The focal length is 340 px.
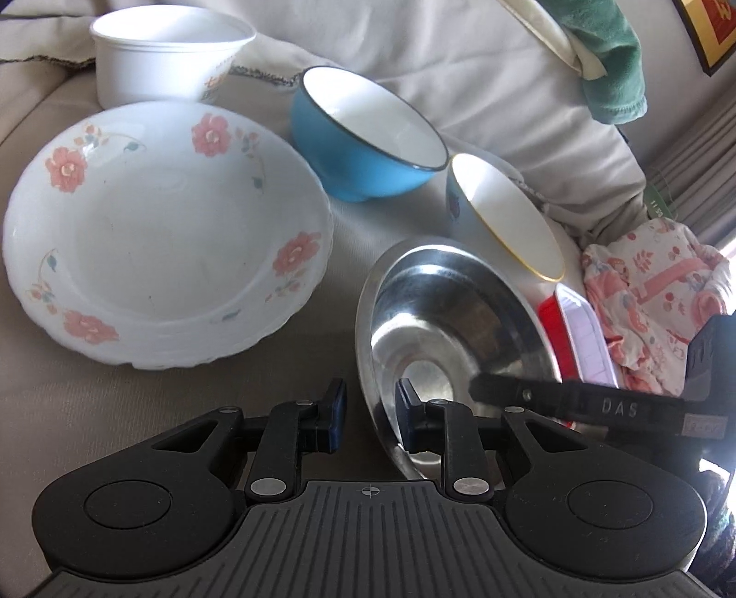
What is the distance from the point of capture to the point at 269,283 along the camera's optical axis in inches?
7.10

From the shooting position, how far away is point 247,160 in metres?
0.21

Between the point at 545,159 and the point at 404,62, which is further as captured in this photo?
the point at 545,159

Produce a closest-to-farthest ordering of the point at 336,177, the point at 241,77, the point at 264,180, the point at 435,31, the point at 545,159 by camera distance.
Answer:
the point at 264,180
the point at 336,177
the point at 241,77
the point at 435,31
the point at 545,159

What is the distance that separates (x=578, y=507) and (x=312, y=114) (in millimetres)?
245

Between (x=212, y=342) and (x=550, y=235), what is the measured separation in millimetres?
345

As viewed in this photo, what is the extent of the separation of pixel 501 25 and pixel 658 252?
1.837 ft

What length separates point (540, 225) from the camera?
1.119 feet

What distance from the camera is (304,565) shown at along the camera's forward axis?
4.2 cm

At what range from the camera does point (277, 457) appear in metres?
0.07

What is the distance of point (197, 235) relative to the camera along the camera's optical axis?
0.596 ft

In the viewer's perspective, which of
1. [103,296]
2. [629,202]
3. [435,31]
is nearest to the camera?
[103,296]

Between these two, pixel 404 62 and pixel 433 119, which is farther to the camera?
pixel 433 119

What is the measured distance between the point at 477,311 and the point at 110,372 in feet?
0.76

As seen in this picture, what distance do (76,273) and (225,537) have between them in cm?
16.1

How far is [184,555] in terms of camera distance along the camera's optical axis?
0.04 meters

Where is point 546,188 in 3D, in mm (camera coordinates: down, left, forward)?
(-253, -376, 630)

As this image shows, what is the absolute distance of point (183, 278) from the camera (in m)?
0.17

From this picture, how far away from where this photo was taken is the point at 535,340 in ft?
0.77

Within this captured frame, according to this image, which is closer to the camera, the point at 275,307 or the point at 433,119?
the point at 275,307

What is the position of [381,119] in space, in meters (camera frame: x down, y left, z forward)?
(-0.177, -0.012, 0.289)

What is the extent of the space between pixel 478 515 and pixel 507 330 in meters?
0.21

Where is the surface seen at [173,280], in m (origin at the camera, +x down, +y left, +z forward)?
(-0.015, 0.103, 0.162)
